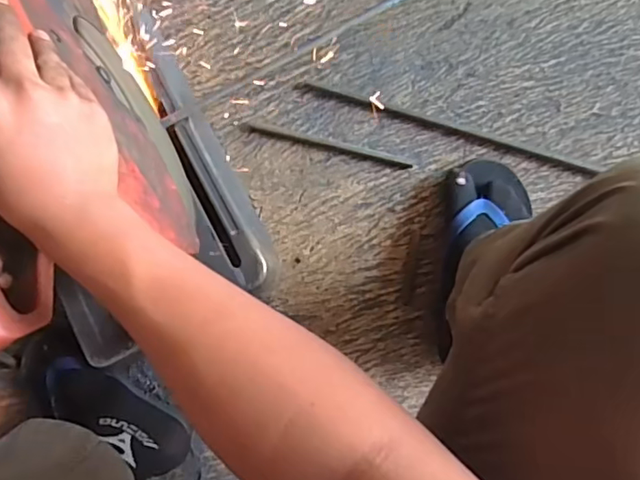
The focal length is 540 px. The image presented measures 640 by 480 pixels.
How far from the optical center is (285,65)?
728 millimetres

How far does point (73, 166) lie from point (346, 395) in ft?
0.670

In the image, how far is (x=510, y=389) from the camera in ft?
0.875

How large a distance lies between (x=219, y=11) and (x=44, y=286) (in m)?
0.505

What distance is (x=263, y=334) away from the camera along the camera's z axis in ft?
0.891

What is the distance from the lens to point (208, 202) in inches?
25.73

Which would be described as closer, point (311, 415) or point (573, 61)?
point (311, 415)

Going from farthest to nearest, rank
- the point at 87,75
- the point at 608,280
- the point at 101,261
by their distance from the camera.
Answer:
the point at 87,75
the point at 101,261
the point at 608,280

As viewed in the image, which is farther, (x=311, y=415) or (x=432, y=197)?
(x=432, y=197)

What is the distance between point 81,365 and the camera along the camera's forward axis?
66.1cm

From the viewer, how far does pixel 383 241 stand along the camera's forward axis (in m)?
0.696

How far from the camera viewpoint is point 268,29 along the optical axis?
0.733 m

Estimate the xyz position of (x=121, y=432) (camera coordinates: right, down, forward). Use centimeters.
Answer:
(-22.2, 21.5, 60.7)

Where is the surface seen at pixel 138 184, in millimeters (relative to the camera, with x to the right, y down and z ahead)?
(-141, -43, 415)

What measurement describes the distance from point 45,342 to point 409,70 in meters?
0.587

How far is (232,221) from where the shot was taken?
25.57 inches

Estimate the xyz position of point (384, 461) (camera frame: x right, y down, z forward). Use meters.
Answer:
(0.027, 0.095, 0.236)

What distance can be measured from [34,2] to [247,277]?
355mm

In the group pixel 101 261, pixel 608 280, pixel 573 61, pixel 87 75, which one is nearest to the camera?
pixel 608 280

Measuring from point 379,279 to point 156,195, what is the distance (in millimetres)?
341

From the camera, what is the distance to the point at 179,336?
0.275 metres

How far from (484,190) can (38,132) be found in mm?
503
